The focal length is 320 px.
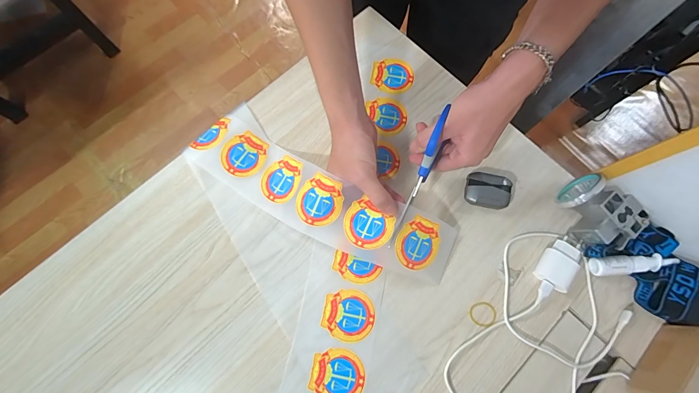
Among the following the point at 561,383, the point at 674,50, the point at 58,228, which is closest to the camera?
the point at 561,383

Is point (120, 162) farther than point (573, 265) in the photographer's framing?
Yes

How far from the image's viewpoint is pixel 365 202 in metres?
0.409

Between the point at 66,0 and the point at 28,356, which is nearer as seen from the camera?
the point at 28,356

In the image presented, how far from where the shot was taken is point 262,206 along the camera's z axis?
1.458 ft

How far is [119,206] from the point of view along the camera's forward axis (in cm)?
44.9

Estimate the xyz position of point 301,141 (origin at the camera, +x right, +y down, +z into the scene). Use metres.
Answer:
(-0.072, -0.081, 0.471)

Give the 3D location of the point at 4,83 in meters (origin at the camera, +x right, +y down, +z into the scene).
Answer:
(-1.370, -0.449, 1.265)

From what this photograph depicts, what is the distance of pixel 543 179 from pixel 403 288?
254mm

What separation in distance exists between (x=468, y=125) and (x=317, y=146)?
21.4 cm

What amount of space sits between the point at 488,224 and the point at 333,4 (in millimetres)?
341

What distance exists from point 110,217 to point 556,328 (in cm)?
61.5

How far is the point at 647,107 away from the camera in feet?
4.406

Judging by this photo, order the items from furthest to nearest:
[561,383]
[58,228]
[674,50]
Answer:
[58,228], [674,50], [561,383]

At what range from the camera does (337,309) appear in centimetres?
41.2

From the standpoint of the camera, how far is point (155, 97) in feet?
4.485

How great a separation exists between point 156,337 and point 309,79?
0.413 metres

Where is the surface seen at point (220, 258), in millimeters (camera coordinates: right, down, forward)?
(-172, 83, 426)

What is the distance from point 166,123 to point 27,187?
57.3cm

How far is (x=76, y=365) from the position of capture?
0.397 meters

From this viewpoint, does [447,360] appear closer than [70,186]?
Yes

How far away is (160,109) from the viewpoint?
4.454 feet

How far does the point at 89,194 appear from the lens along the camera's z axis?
125.9cm
